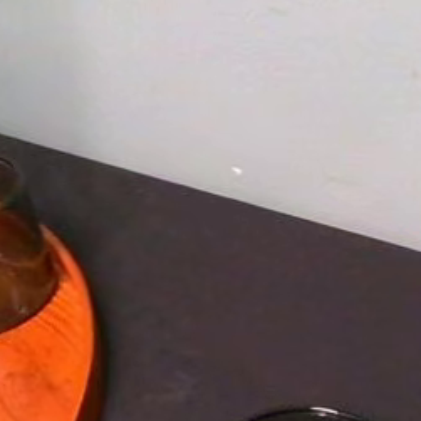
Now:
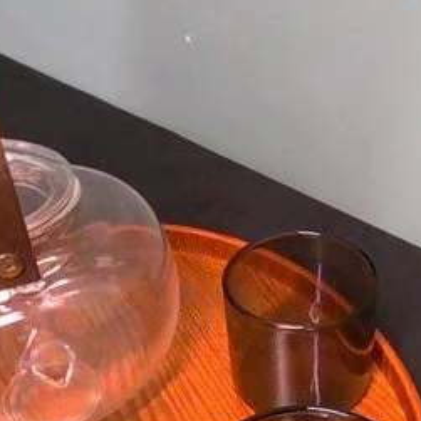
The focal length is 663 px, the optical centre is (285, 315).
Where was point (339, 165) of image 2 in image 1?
[47, 105]
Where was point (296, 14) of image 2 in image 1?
out of view
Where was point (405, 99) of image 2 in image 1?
[77, 27]
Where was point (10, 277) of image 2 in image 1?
out of view
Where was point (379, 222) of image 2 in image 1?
[96, 155]
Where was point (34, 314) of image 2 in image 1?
out of view
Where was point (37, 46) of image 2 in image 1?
out of view
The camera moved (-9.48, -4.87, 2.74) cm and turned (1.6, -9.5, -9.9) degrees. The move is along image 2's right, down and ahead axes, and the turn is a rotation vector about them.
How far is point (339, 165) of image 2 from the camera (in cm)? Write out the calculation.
In image 1: (47, 105)
Lens distortion: small
Corrected for the turn = (47, 105) rotated by (-1.6, 9.5, 9.9) degrees = (202, 106)
Parallax in x = 202 - 339 = -137 px
Pixels from centre = 202 - 285 = -83 px
Depth = (focal length * move right - pixels from centre * move ahead) / parallax = (663 * (-9.48) - (-83) * 2.74) / (-137) = (-6285.24 - (-227.42)) / (-137) = -6057.82 / (-137) = 44.2 cm
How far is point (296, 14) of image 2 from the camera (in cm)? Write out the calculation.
In image 1: out of view, so can't triangulate
Depth ≈ 40.6 cm
